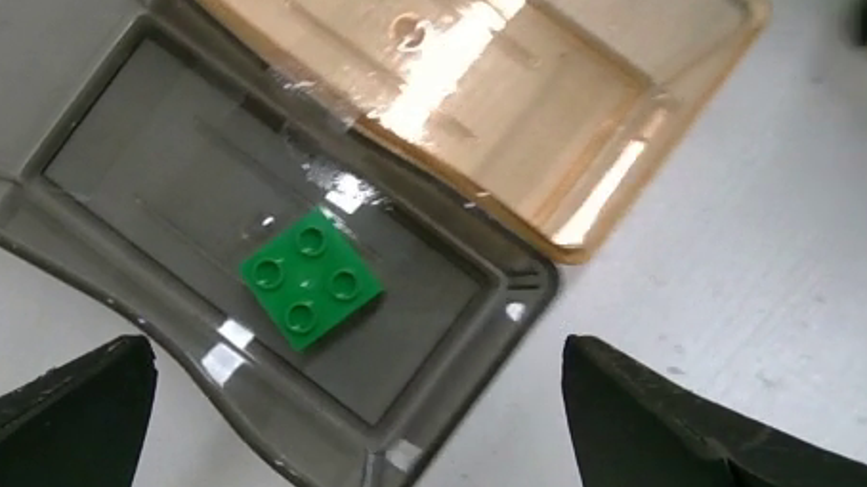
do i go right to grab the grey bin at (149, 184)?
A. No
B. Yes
A
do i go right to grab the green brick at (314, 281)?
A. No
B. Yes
A
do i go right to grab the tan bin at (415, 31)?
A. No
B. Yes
B
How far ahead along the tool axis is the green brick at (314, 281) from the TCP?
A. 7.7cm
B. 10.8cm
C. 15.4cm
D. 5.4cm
D
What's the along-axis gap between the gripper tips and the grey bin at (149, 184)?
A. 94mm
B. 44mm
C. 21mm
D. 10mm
A
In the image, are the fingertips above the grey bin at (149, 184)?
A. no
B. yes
A
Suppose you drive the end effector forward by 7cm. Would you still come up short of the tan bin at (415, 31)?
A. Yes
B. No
A
